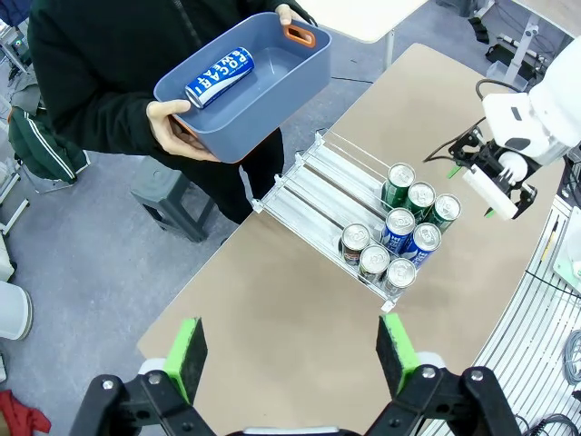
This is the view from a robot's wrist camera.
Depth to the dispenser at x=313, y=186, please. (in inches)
29.5 inches from the camera.
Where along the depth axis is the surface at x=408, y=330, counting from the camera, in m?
About 0.609 meters.
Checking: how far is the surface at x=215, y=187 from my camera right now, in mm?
I'd estimate 1030 millimeters.
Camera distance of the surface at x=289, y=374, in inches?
24.0 inches from the camera.
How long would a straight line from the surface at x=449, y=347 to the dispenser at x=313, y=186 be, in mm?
About 467 millimeters.
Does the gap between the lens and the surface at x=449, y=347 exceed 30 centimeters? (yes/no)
yes
